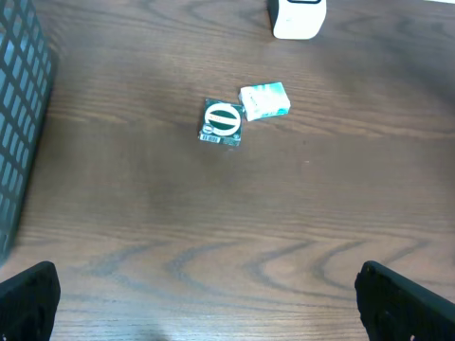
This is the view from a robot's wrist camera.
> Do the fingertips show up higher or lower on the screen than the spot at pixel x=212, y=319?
higher
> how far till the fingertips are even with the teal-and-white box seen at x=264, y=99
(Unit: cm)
42.2 centimetres
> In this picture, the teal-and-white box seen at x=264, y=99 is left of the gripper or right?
right
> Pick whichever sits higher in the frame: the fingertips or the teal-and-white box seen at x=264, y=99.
the teal-and-white box seen at x=264, y=99
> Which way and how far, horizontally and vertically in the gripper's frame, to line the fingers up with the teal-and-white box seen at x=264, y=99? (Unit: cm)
right by 9.4 centimetres, down by 4.2 centimetres
